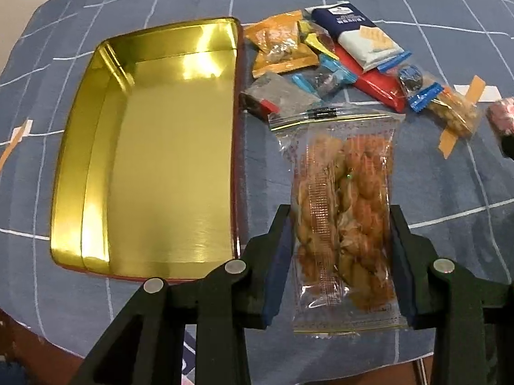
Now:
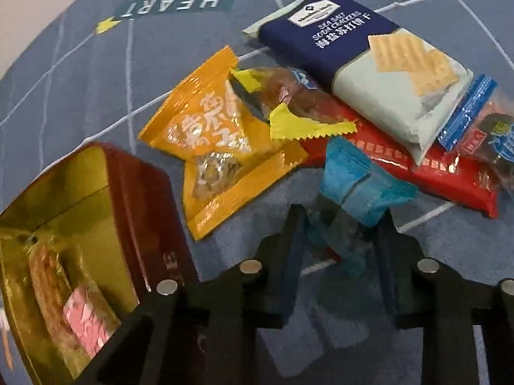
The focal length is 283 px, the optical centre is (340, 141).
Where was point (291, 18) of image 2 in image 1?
[329, 10]
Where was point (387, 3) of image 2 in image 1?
[378, 19]
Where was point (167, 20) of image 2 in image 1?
out of view
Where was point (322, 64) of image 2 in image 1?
[336, 28]
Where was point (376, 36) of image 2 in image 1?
[364, 26]
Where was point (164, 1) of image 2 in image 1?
out of view
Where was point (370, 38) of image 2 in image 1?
[361, 26]
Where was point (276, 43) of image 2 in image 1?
[319, 17]
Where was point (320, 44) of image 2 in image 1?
[338, 21]
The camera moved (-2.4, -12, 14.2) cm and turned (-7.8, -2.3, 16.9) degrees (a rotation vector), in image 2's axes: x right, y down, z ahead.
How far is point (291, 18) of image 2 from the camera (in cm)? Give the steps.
In image 1: (329, 10)
Lens distortion: too large to triangulate
Depth ~ 14.5 cm
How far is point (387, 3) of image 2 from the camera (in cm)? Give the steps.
In image 1: (378, 19)
Lens distortion: too large to triangulate
Depth ~ 17.7 cm
